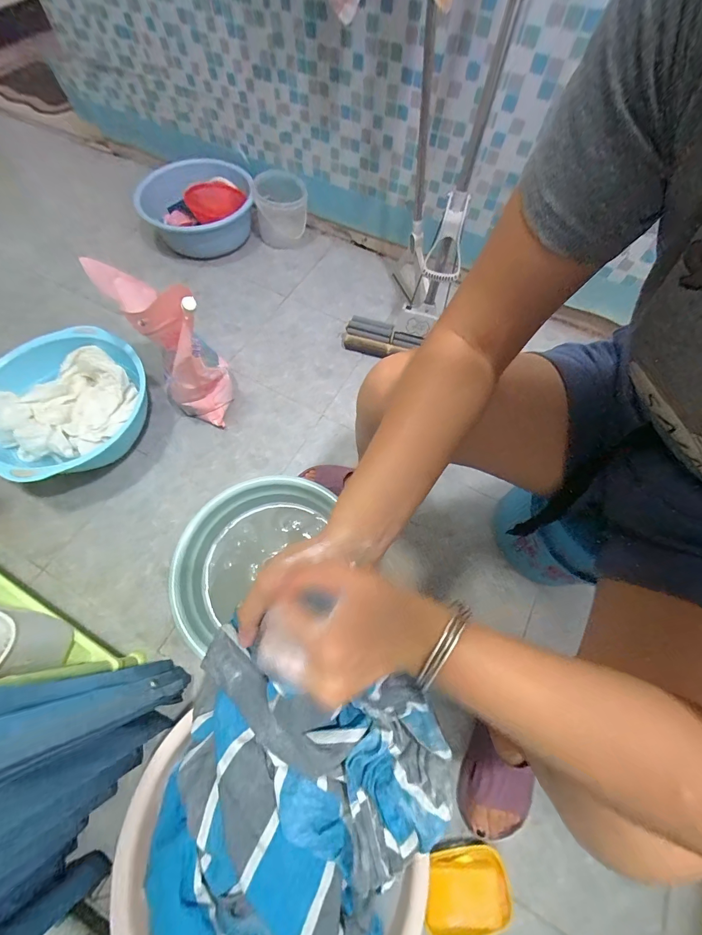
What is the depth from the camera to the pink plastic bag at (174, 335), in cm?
76.3
